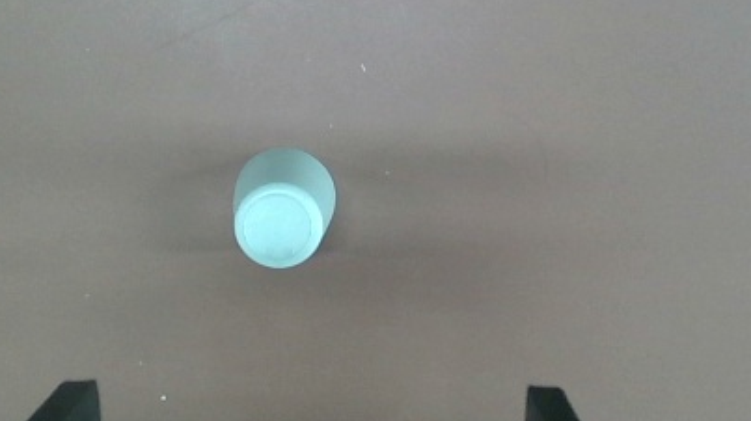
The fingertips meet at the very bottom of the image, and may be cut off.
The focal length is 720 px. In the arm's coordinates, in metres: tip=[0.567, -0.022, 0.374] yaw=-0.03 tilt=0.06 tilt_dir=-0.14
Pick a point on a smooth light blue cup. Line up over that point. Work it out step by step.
Smooth light blue cup: pixel (282, 189)
Spot straight below the gripper: (320, 161)
Gap right in the picture ≈ -0.024 m
Gap up in the picture ≈ -0.005 m
Picture right, in the arm's axes = (cos(yaw), sin(yaw)) = (cos(-0.03), sin(-0.03)) = (1.000, -0.030)
Picture up, in the arm's axes = (-sin(yaw), cos(yaw)) = (0.030, 1.000)
Move = gap right × picture right + gap up × picture up = -0.024 × (1.000, -0.030) + (-0.005) × (0.030, 1.000) = (-0.024, -0.004) m
Target = tip + move = (0.567, -0.022) + (-0.024, -0.004) = (0.543, -0.026) m
Distance to move = √((-0.024)² + (-0.004)²) = 0.024 m
Lined up before the move (within 0.02 m)? 0.024 ≥ 0.02, so no
